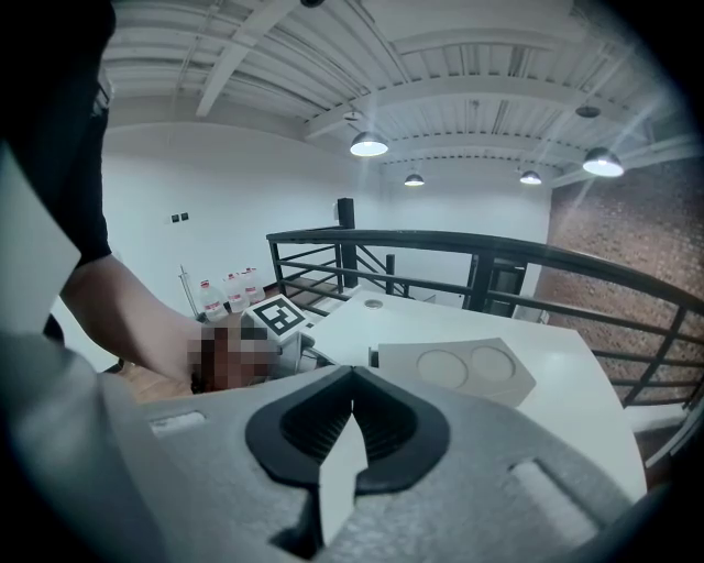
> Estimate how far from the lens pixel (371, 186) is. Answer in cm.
Around 484.9 centimetres.
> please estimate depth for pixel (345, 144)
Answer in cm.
Roughly 354.1 centimetres from the viewpoint.
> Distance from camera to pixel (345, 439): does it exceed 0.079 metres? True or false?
true
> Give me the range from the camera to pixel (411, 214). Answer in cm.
Pixel (411, 214) sits about 558.1 centimetres away.
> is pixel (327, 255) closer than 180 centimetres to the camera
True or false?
false
